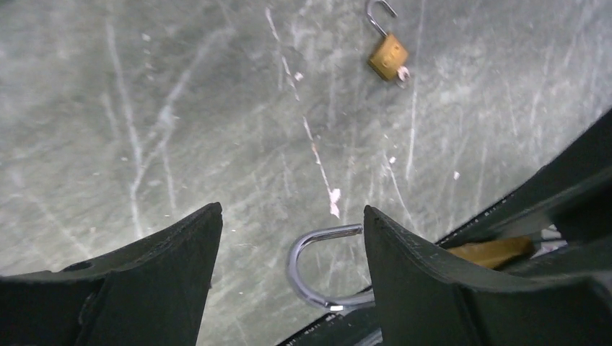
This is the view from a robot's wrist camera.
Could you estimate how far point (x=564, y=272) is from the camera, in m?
Around 0.131m.

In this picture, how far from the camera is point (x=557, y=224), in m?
0.140m from the camera.

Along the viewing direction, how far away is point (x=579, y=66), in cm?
I'd say 45.7cm.

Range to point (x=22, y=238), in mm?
It's roughly 230mm from the lens.

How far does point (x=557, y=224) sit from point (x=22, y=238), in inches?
roughly 13.3in

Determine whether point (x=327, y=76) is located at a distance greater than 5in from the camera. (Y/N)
Y

